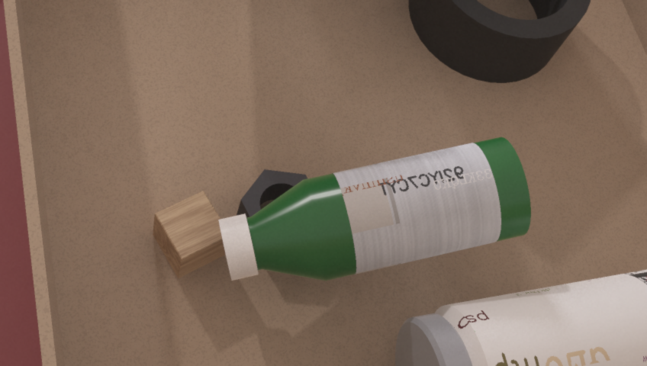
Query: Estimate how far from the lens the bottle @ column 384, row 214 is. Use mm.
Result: 404 mm
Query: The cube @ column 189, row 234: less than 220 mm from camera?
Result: No
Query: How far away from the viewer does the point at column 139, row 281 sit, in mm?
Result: 444 mm
